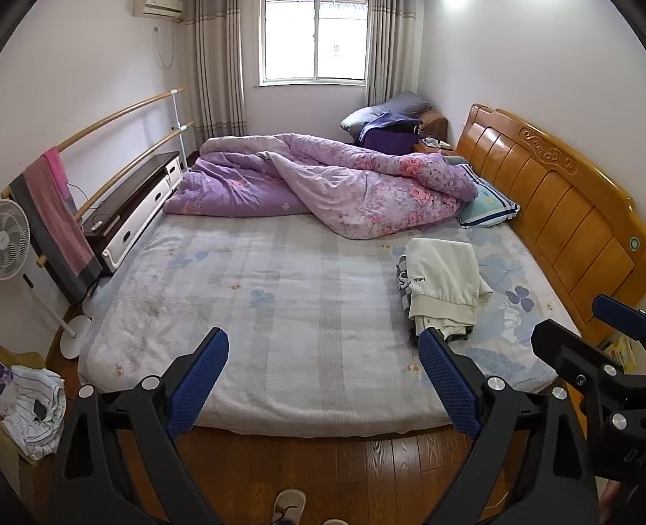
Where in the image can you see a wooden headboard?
(566, 208)

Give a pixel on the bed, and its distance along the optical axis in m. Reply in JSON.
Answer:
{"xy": [281, 308], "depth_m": 0.833}

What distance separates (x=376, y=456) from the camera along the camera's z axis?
857 millimetres

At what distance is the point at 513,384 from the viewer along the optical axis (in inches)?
23.68

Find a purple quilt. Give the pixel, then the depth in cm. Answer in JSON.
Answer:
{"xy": [332, 187], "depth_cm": 116.3}

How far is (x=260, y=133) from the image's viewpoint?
3.142 meters

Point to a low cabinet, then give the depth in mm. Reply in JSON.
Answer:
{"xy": [135, 208], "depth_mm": 1688}

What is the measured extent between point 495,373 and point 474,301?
0.264 m

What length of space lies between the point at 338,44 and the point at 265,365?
358.9 centimetres

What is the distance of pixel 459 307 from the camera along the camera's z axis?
2.421 ft

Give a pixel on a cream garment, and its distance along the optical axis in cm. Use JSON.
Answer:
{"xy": [445, 279], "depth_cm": 77.3}

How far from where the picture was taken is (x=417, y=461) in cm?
81.9

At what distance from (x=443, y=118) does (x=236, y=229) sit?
2341 mm

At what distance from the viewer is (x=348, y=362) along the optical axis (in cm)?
70.7

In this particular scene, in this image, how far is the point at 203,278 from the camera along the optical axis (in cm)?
90.4

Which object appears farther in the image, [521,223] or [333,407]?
[521,223]

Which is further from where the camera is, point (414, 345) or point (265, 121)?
point (265, 121)

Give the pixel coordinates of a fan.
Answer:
[7,241]

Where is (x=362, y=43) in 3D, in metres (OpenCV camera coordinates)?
(0.510, -2.846, 2.402)

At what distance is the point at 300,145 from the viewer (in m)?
1.562

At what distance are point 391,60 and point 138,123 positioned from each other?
3044mm

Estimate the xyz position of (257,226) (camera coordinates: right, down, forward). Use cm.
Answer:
(-30.2, -16.3, 114.1)

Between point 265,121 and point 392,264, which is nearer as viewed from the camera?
point 392,264
